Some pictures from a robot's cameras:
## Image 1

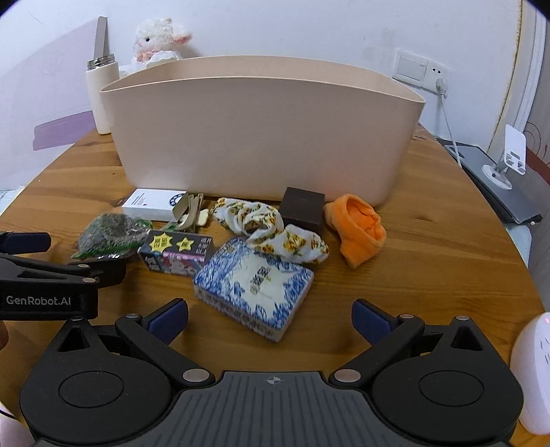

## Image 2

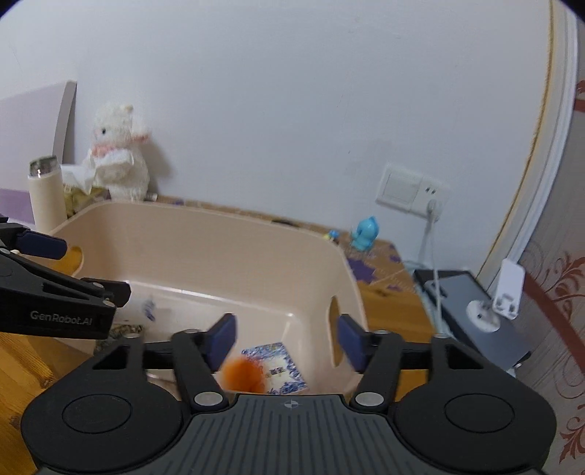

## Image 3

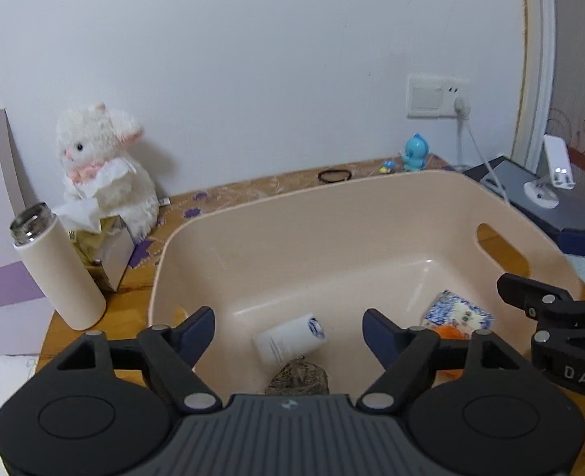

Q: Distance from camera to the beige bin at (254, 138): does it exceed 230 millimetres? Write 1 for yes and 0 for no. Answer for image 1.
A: 0
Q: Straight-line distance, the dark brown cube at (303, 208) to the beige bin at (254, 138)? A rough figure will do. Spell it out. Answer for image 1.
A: Sixty-four millimetres.
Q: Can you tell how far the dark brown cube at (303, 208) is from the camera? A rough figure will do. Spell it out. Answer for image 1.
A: One hundred ninety millimetres.
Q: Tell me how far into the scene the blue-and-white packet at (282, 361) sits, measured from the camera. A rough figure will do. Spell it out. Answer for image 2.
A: Two hundred sixty-one millimetres.
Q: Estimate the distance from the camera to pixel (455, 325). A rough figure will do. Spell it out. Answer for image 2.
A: Four hundred seventy-six millimetres.
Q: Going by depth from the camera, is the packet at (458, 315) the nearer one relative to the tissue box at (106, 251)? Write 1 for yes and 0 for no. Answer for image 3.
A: 1
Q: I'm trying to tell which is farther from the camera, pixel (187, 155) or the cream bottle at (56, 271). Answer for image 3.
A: Pixel (187, 155).
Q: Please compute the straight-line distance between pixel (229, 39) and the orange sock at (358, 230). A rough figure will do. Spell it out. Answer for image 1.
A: Six hundred two millimetres.
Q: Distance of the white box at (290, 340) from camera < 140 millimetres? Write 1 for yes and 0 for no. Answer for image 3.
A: 0
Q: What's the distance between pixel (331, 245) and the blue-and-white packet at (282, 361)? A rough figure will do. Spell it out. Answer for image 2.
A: One hundred thirty-three millimetres.
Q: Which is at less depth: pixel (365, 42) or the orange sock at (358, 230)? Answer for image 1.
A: The orange sock at (358, 230).
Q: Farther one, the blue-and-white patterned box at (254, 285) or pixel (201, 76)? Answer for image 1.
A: Pixel (201, 76).
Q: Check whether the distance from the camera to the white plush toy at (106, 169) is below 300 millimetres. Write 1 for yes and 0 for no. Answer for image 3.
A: 0
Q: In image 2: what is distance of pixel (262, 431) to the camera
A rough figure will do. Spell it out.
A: Forty-seven millimetres.
